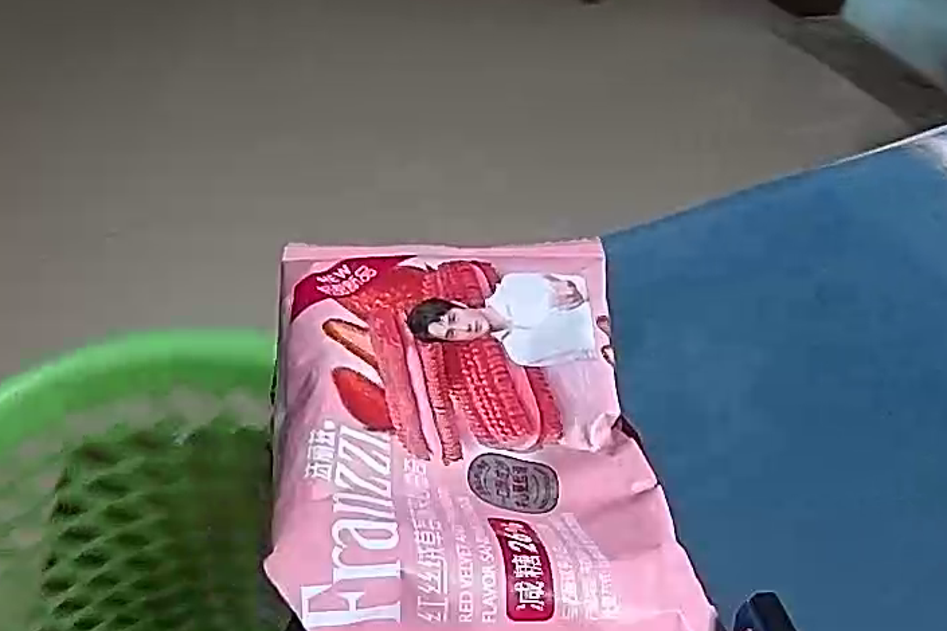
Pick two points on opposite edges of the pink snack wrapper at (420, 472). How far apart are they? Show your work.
Physical size ~ 6.3 cm
Endpoints: (275, 474), (650, 469)
Size in pixels = sqrt((650 - 275)**2 + (474 - 469)**2) = 375 px
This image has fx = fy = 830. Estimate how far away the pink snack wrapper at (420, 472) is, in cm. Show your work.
Depth = focal length * physical size / size in pixels = 830 * 6.3 / 375 = 13.9 cm
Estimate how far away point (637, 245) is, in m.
0.332
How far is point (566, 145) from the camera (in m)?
1.657
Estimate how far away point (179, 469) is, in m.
0.327
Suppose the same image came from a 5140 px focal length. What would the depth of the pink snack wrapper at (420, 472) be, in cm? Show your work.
Depth = focal length * physical size / size in pixels = 5140 * 6.3 / 375 = 86.4 cm
